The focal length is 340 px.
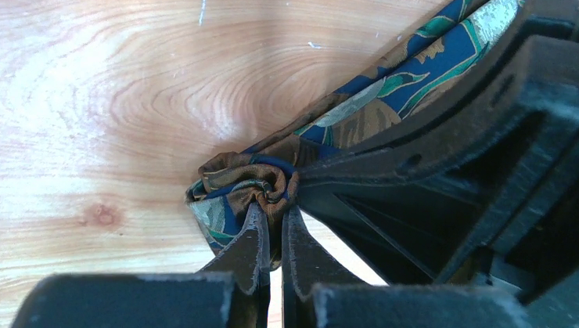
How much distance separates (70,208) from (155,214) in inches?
1.37

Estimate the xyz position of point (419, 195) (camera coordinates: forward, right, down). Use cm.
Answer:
(10.8, 4.1, 1.0)

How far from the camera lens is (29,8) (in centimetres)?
11.9

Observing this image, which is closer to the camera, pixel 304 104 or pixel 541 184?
pixel 541 184

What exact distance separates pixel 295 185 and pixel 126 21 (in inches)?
3.69

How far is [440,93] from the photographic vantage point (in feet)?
0.624

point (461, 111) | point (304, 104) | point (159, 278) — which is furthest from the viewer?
point (304, 104)

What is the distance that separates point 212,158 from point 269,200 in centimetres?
4.1

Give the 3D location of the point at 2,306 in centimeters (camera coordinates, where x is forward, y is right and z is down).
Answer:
(13.8, -12.3, 6.1)

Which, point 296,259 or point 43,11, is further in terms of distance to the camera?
point 43,11

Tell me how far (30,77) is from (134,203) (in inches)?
2.49

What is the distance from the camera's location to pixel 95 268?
0.150m

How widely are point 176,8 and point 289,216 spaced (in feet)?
0.317

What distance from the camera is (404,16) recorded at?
0.186m

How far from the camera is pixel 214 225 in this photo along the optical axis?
14.8 centimetres

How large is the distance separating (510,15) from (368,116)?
0.352 ft

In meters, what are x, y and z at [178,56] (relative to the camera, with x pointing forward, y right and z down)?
(0.144, -0.047, -0.046)

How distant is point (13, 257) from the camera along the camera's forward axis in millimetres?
136

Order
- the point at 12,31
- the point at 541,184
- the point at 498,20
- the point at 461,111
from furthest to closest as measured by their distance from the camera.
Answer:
the point at 498,20 → the point at 12,31 → the point at 461,111 → the point at 541,184

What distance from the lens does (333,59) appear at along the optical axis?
174mm

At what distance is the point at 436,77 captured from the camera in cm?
18.8

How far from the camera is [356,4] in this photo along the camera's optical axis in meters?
0.172

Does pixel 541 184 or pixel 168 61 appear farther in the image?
pixel 168 61
